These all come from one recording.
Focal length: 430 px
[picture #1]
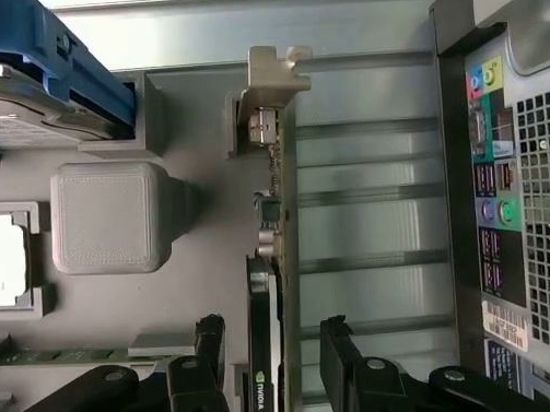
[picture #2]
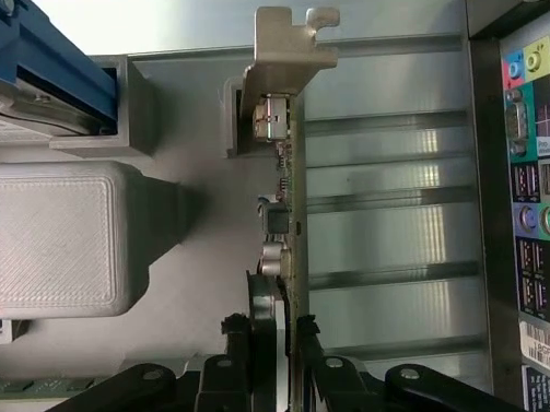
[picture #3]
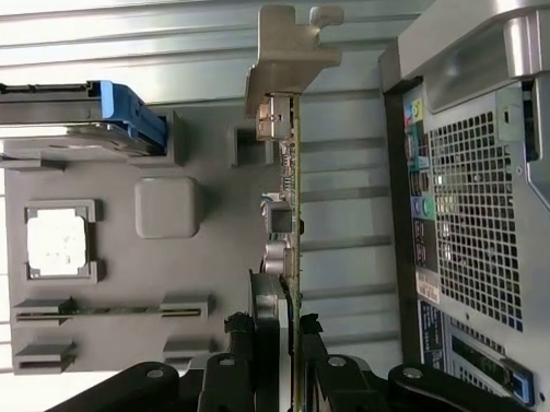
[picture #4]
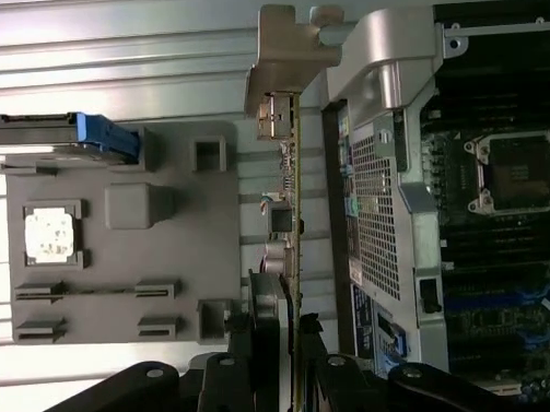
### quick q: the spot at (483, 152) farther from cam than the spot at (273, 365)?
Yes

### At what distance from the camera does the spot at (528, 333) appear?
41.7 cm

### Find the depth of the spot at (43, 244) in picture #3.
31.3 cm

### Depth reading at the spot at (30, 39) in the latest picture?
39.4 cm

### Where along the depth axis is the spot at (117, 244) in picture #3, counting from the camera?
33.3 cm

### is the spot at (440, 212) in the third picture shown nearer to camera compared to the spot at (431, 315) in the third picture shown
Yes

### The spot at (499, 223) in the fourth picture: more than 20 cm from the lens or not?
Yes

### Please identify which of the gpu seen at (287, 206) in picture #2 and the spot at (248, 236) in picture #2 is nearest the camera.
The gpu seen at (287, 206) in picture #2

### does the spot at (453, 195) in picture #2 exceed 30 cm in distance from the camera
No

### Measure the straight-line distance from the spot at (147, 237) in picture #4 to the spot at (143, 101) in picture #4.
13.1 cm

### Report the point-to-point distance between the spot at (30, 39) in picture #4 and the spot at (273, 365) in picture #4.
40.6 cm

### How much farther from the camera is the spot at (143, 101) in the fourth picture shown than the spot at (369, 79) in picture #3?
5.5 cm

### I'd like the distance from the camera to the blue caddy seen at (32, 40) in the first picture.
9.9 cm

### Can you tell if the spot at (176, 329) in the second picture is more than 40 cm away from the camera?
No

